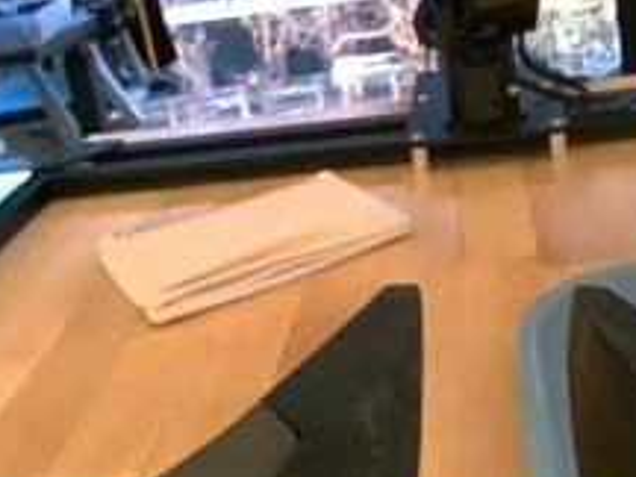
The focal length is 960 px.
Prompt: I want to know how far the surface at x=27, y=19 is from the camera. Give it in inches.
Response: The surface at x=27, y=19 appears at a camera distance of 86.5 inches.

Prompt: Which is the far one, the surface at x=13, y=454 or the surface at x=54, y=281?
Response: As for the surface at x=13, y=454 and the surface at x=54, y=281, the farther away is the surface at x=54, y=281.

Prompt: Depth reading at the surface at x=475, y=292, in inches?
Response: From the lens, the surface at x=475, y=292 is about 22.2 inches away.

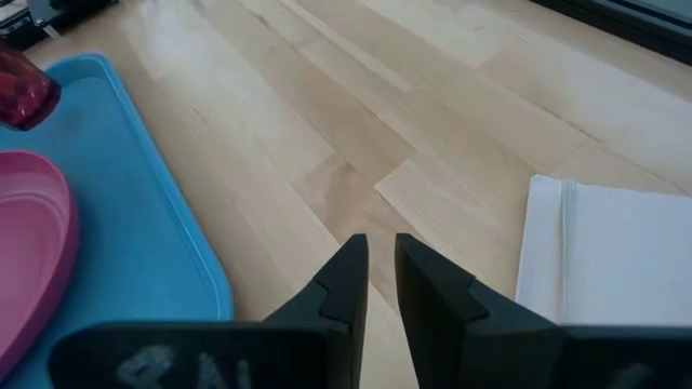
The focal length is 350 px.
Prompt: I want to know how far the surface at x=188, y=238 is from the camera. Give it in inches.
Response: The surface at x=188, y=238 appears at a camera distance of 10.2 inches.

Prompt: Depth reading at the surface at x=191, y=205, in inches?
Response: From the lens, the surface at x=191, y=205 is about 10.7 inches away.

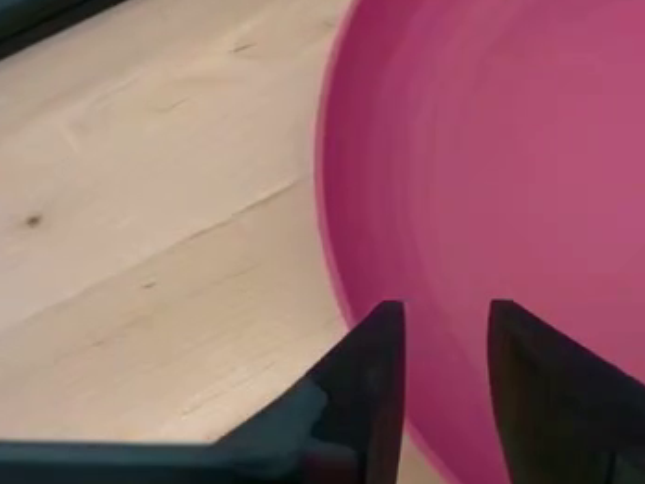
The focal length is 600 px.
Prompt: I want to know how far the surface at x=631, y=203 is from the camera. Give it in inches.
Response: The surface at x=631, y=203 appears at a camera distance of 7.8 inches.

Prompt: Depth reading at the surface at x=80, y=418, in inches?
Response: From the lens, the surface at x=80, y=418 is about 8.0 inches away.

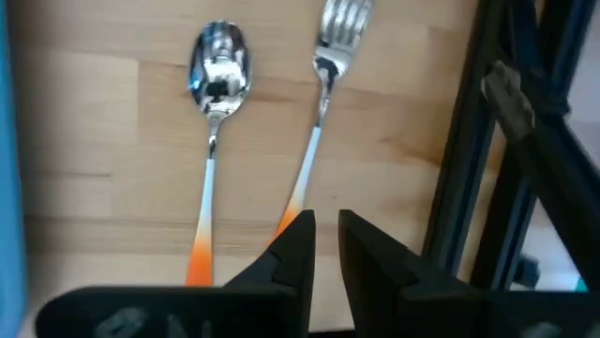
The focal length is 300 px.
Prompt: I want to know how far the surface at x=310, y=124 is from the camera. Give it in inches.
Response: The surface at x=310, y=124 appears at a camera distance of 7.6 inches.

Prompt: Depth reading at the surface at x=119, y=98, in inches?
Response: From the lens, the surface at x=119, y=98 is about 6.5 inches away.

